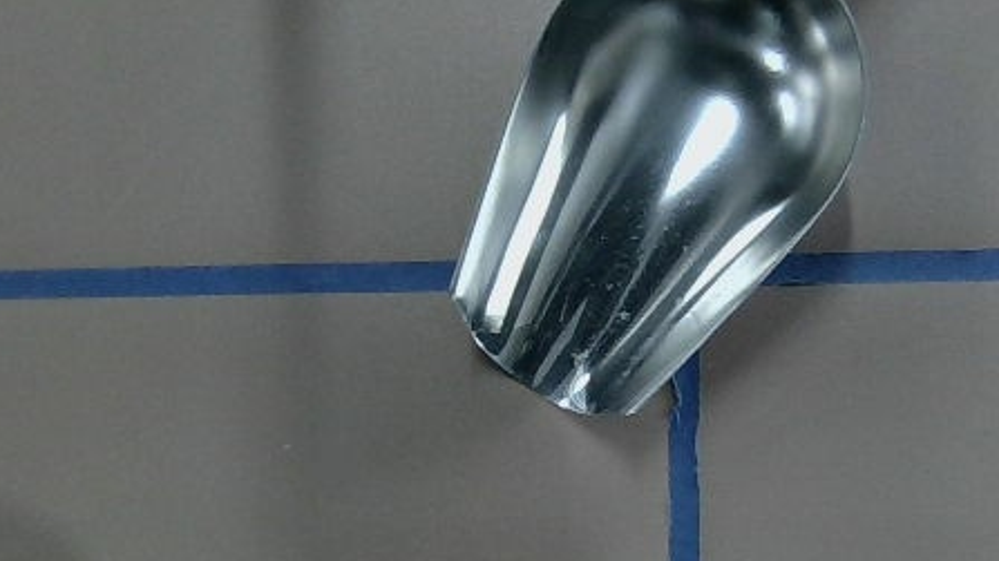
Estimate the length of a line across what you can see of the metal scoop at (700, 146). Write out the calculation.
Physical size ~ 9.6 cm
Edge pixels: (525, 78), (831, 198)
Apparent size = sqrt((831 - 525)**2 + (198 - 78)**2) = 329 px
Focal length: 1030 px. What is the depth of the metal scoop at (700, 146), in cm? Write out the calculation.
Distance from the camera = focal length * physical size / apparent size = 1030 * 9.6 / 329 = 30.1 cm
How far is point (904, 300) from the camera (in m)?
0.327
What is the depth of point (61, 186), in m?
0.352
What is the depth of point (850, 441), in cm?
32.9
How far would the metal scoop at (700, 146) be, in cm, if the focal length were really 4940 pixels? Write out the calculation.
Distance from the camera = focal length * physical size / apparent size = 4940 * 9.6 / 329 = 144.1 cm
